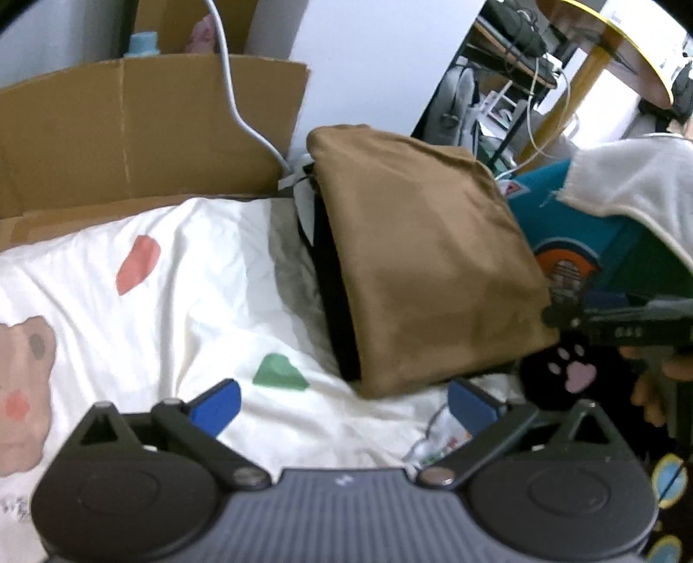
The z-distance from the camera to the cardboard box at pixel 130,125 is 0.287 meters.
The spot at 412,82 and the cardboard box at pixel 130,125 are 0.401 meters apart.
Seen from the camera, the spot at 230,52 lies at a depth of 0.489 meters.
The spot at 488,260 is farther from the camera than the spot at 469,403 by 0.226 meters.
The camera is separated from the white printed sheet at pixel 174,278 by 0.316 meters.
